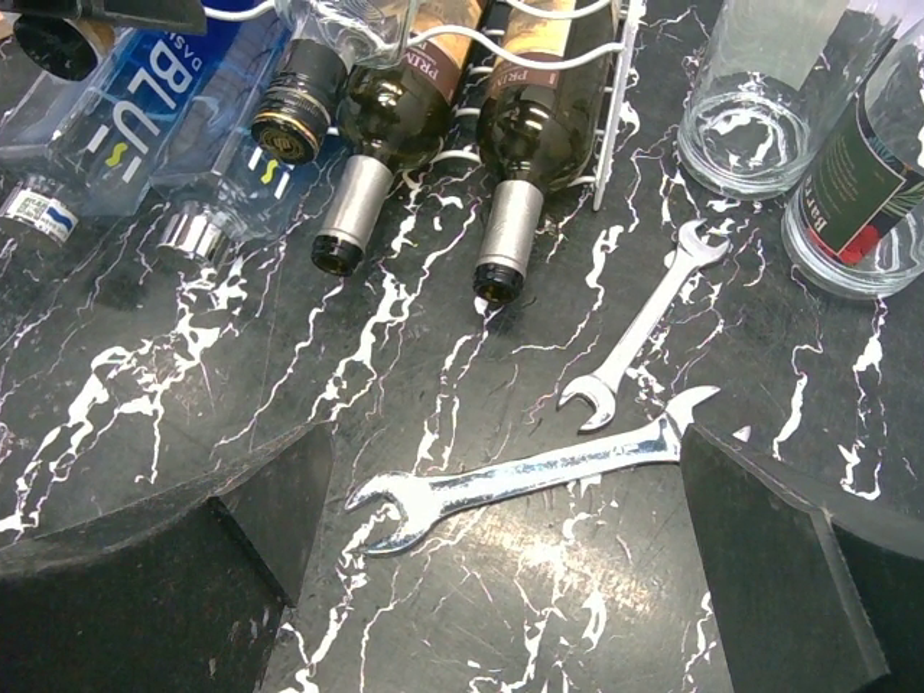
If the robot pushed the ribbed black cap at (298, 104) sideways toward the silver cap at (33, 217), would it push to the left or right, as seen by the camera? left
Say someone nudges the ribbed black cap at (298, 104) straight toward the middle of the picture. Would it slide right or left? right
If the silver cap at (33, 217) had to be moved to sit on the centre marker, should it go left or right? right
